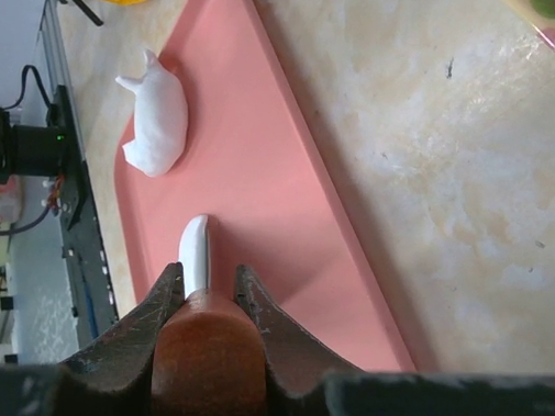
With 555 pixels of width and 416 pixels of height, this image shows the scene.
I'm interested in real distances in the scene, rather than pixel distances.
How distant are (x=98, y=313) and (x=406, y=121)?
15.69 inches

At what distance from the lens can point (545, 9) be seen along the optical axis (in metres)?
0.14

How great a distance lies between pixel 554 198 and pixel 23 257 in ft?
2.81

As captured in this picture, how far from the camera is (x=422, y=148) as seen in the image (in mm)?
182

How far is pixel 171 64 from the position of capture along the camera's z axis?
339 millimetres

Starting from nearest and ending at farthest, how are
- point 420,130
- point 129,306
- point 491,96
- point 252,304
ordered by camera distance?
point 252,304 < point 491,96 < point 420,130 < point 129,306

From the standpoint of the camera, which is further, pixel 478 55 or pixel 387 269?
pixel 387 269

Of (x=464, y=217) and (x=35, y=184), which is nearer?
(x=464, y=217)

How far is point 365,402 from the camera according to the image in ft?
0.11

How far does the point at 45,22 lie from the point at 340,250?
28.60 inches

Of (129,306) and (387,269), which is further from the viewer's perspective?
(129,306)

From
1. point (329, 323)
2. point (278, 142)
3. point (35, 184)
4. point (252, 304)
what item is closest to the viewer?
point (252, 304)

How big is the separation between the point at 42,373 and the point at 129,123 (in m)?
0.38

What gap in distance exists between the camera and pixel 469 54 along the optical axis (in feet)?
0.55

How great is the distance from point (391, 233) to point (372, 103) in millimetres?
54

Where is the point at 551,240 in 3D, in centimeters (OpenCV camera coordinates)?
(7.9, 1.0, 14.7)

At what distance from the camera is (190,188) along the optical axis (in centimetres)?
32.0

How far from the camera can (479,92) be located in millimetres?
165

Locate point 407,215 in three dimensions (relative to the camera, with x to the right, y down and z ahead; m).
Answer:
(0.048, 0.003, 0.186)

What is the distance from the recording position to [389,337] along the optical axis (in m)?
0.18

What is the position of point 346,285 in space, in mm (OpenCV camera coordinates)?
(29, 33, 207)

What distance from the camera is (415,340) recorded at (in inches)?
7.17

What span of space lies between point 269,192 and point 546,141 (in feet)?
0.43
